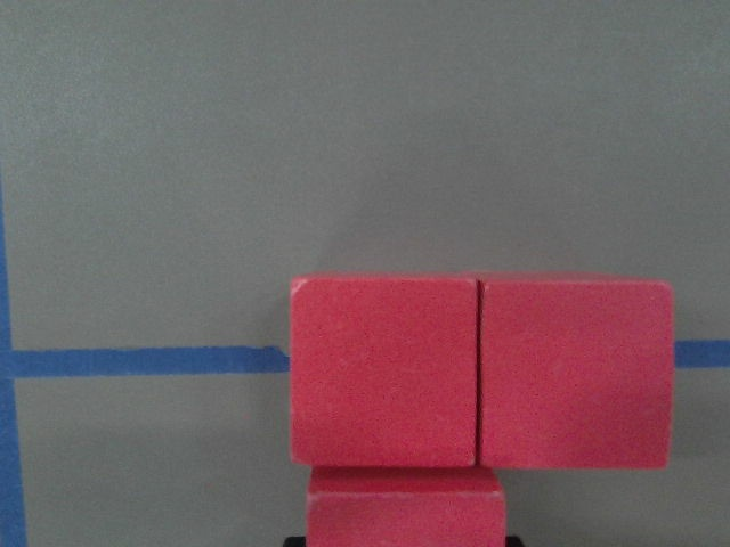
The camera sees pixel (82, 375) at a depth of 7 inches.
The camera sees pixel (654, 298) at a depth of 5 inches.
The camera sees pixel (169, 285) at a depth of 7 inches.
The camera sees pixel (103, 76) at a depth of 7 inches.
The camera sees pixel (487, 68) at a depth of 7 inches.
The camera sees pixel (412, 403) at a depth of 6 inches.
